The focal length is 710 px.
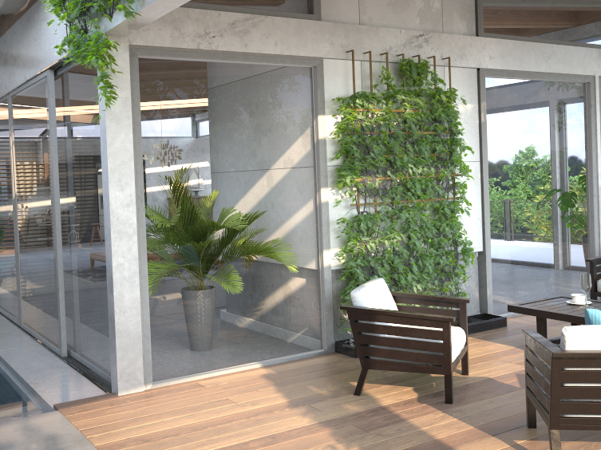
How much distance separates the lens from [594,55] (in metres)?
8.42

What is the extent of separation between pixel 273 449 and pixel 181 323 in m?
1.74

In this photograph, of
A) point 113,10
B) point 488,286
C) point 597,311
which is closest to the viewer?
point 597,311

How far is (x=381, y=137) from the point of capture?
642 cm

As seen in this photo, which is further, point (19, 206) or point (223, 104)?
point (19, 206)

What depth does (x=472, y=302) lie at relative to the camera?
7561 mm

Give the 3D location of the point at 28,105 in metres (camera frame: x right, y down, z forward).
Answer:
(-2.86, -1.25, 7.27)

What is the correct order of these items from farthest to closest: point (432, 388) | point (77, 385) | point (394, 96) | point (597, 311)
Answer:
1. point (394, 96)
2. point (77, 385)
3. point (432, 388)
4. point (597, 311)

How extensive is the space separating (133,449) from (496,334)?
396 centimetres

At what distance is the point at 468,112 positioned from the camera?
735cm

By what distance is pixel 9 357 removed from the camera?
674 centimetres

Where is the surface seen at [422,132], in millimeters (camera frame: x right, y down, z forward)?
(1154, -874, 6725)

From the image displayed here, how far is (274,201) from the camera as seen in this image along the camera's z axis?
6.11 metres

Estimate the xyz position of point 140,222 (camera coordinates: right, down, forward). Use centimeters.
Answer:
(-123, -2, 539)

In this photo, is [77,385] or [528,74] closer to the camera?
[77,385]

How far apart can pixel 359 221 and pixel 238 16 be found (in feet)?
6.78

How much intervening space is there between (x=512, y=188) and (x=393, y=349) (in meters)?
3.38

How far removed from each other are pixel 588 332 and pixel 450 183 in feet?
12.0

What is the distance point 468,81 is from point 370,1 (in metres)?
1.45

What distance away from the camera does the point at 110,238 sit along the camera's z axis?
5262 mm

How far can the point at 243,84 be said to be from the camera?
589cm

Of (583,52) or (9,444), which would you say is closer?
(9,444)

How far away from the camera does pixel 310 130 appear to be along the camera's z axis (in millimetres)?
6291
